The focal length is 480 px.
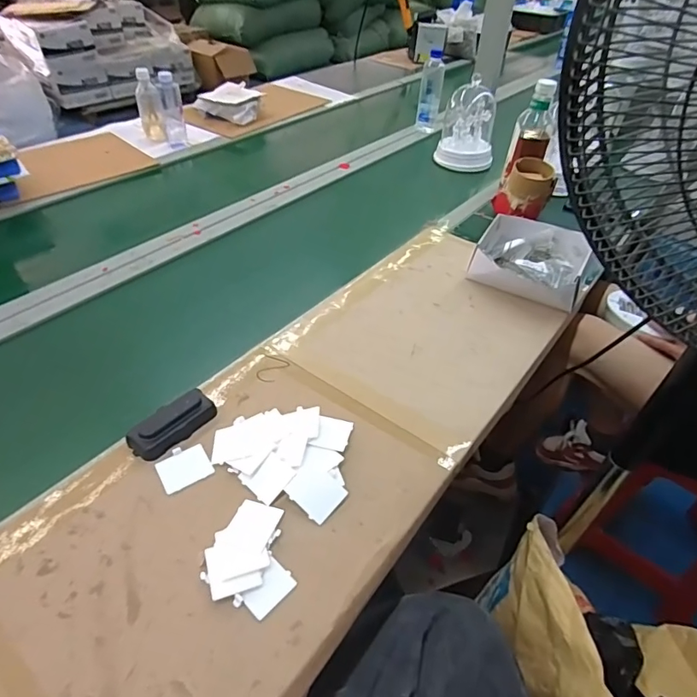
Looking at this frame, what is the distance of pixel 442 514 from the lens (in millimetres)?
1173

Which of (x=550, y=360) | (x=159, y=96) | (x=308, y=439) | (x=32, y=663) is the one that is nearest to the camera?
(x=32, y=663)

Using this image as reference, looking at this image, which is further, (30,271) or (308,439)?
(30,271)

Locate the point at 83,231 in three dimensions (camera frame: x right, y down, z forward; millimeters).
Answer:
(-649, -285, 1169)

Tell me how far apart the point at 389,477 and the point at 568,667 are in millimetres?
306

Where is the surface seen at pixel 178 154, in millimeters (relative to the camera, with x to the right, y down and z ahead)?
(-463, -530, 1304)

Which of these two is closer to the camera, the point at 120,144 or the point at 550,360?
the point at 550,360

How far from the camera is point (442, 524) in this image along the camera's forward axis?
1.16 metres

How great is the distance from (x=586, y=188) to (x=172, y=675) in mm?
530

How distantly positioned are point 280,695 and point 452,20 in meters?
2.73

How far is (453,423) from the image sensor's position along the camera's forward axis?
63.6cm

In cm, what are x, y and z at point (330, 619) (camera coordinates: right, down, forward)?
(-1.7, 25.3, 44.6)

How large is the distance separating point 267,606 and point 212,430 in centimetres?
23.0

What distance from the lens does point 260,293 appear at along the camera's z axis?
87.2 cm

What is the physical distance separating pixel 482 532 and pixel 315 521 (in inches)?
31.27

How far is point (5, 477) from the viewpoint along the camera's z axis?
77.9 cm

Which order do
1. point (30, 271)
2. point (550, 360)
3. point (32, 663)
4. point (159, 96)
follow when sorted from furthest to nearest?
point (159, 96) > point (30, 271) > point (550, 360) > point (32, 663)

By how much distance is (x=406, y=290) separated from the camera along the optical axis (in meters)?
0.84

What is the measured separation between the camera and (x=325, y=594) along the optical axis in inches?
18.19

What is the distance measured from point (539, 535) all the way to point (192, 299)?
0.66 m

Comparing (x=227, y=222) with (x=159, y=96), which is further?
(x=159, y=96)

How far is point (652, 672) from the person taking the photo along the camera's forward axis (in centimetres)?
67.4

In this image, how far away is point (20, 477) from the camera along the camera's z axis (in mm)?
790
